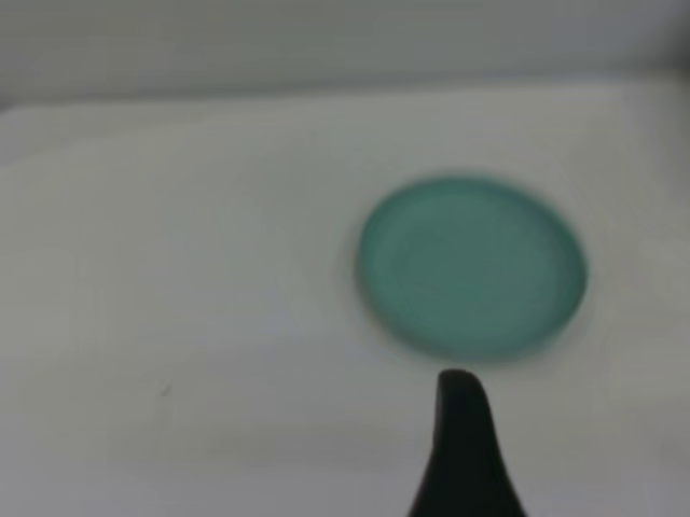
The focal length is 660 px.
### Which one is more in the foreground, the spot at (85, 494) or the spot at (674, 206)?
The spot at (85, 494)

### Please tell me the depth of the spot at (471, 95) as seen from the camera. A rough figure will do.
29 inches

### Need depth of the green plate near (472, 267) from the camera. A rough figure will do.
23 inches

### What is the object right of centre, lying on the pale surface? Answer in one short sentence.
It looks like a round green plate.

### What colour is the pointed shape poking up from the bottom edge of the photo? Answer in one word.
Black

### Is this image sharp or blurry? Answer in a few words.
Blurry and soft overall

